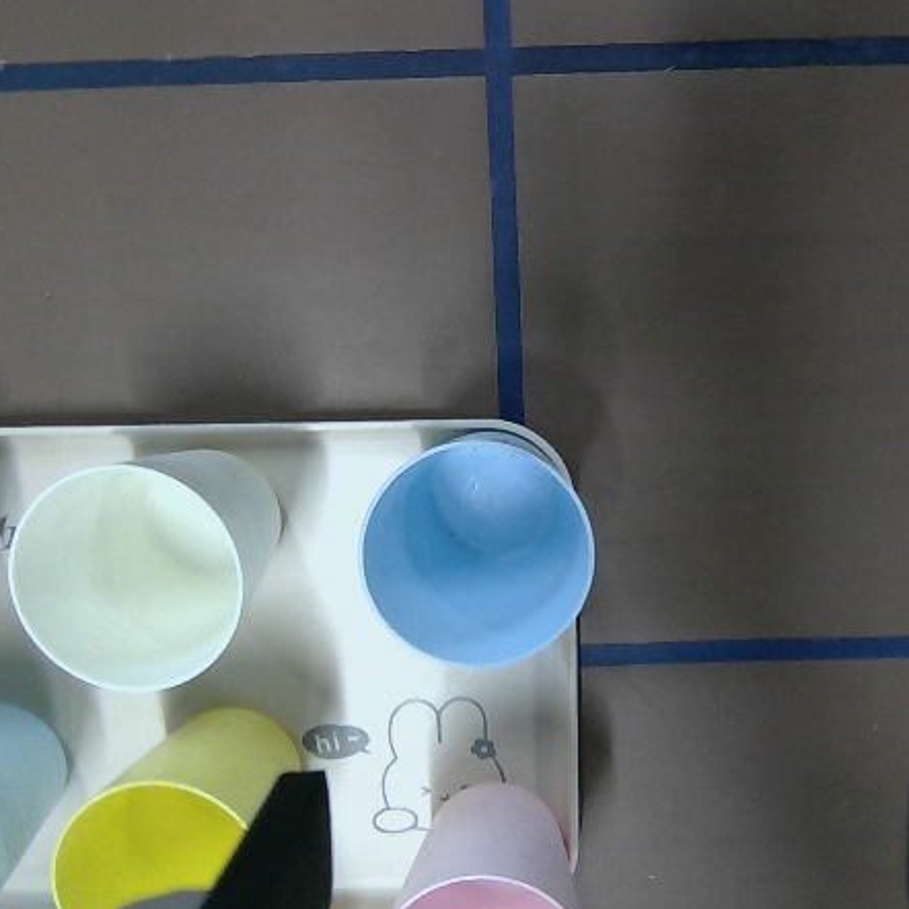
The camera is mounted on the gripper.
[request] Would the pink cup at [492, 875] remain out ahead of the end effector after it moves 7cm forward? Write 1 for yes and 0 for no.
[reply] 1
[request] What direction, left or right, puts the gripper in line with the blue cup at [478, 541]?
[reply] Left.
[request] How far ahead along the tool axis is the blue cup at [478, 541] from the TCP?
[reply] 9.1in.
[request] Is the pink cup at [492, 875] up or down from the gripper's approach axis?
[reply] Down.
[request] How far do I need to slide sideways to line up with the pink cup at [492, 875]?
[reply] Left: 1.4in.
